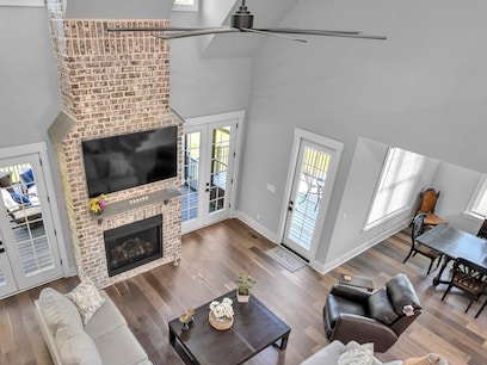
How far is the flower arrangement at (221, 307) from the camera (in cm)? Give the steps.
Endpoints: (209, 307), (232, 307)
Actual span ≈ 29.4 cm
Span in the image = 232 − 209 = 23 px
Focal length ≈ 360 px
Depth = focal length × actual span ÷ span in the image = 360 × 29.4 ÷ 23 = 460.2 cm
